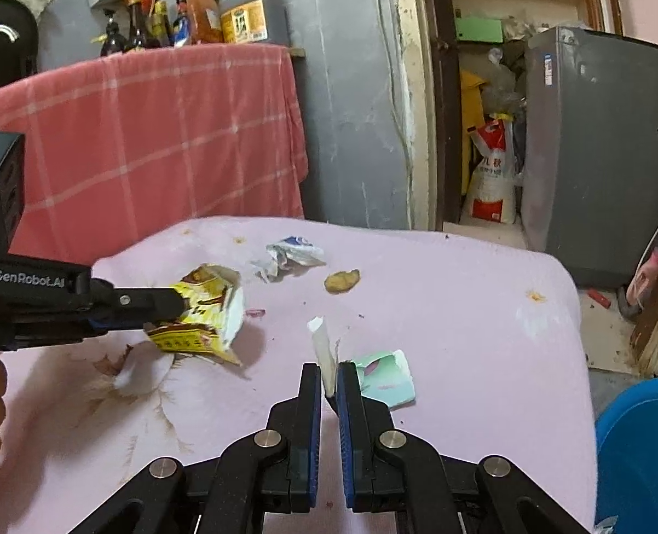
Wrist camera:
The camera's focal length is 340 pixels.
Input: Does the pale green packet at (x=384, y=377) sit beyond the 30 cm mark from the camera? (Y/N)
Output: N.
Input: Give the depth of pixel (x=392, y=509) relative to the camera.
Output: 6.3 cm.
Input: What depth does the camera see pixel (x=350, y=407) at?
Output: 9.1 cm.
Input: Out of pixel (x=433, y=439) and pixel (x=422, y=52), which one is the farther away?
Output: Pixel (x=422, y=52).
